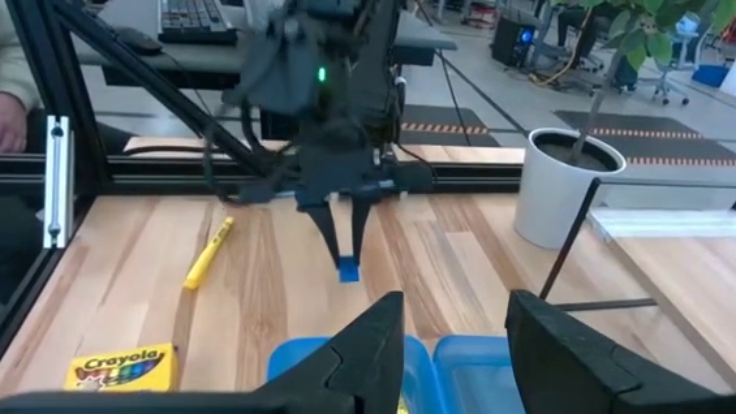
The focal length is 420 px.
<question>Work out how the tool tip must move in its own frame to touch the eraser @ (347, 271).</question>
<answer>left: 86 mm, down: 139 mm, forward: 316 mm</answer>
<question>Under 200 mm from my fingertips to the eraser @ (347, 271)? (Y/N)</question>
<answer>N</answer>
